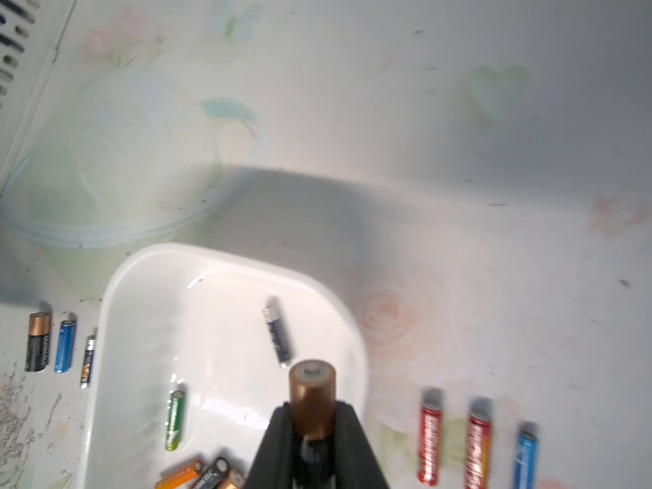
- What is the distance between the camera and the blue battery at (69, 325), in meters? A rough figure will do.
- Approximately 0.27 meters.
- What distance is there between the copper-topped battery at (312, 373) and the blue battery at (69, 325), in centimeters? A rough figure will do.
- Approximately 28 centimeters.
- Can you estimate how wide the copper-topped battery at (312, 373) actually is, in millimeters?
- Approximately 13 millimeters.
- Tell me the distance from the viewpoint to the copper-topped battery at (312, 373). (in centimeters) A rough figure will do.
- Approximately 9 centimeters.
